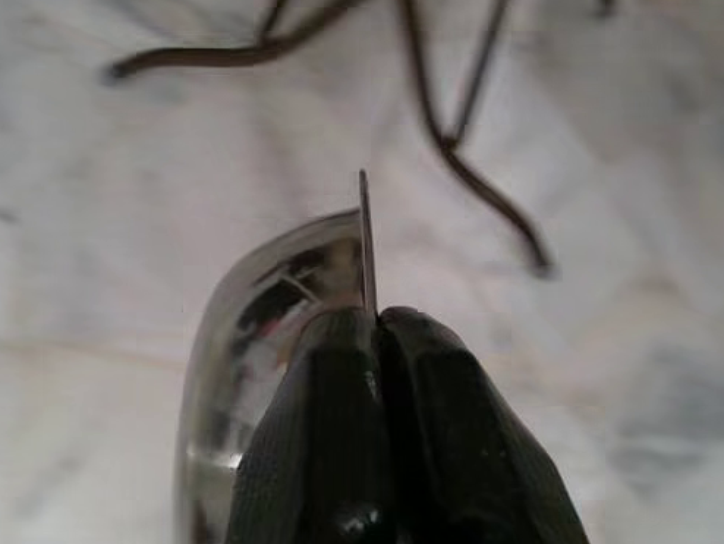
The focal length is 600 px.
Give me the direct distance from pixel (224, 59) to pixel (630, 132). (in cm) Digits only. 62.4
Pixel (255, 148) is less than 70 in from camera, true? yes
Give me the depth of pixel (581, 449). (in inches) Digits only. 31.1
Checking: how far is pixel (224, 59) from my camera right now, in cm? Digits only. 71.5
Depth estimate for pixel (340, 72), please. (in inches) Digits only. 34.5
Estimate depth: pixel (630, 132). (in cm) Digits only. 94.4
